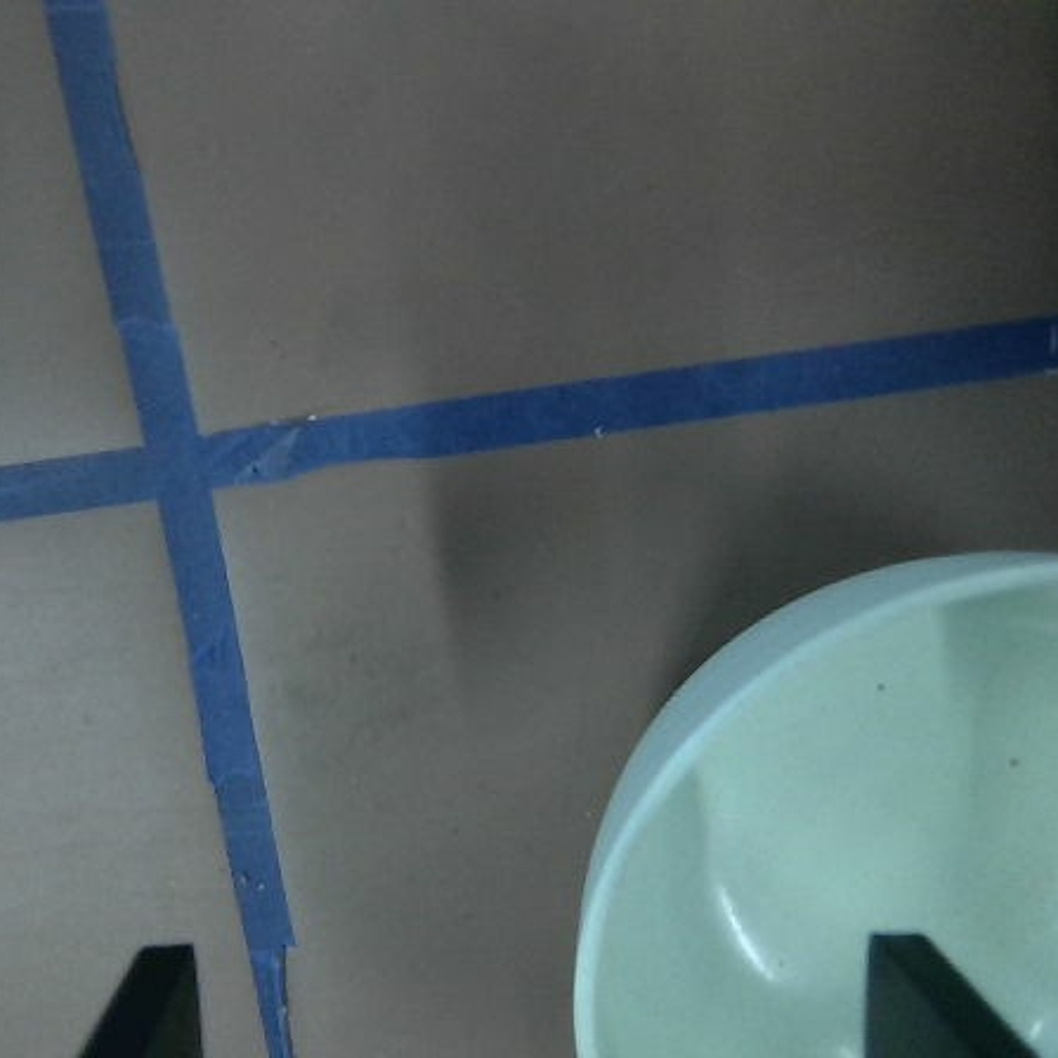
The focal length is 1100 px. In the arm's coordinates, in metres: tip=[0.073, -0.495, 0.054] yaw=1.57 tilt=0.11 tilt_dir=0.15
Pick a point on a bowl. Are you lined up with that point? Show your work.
Bowl: at (867, 830)
Where the gripper would land: (499, 795)
Gap right in the picture ≈ 0.072 m
Gap up in the picture ≈ -0.008 m
Picture right, in the arm's axes = (cos(yaw), sin(yaw)) = (cos(1.57), sin(1.57)) = (0.001, 1.000)
Picture up, in the arm's axes = (-sin(yaw), cos(yaw)) = (-1.000, 0.001)
Move = gap right × picture right + gap up × picture up = 0.072 × (0.001, 1.000) + (-0.008) × (-1.000, 0.001) = (0.008, 0.072) m
New position = tip + move = (0.073, -0.495) + (0.008, 0.072) = (0.081, -0.423) m
Distance to move = √(0.008² + 0.072²) = 0.072 m
Lined up (within 0.02 m)? 0.072 ≥ 0.02, so no
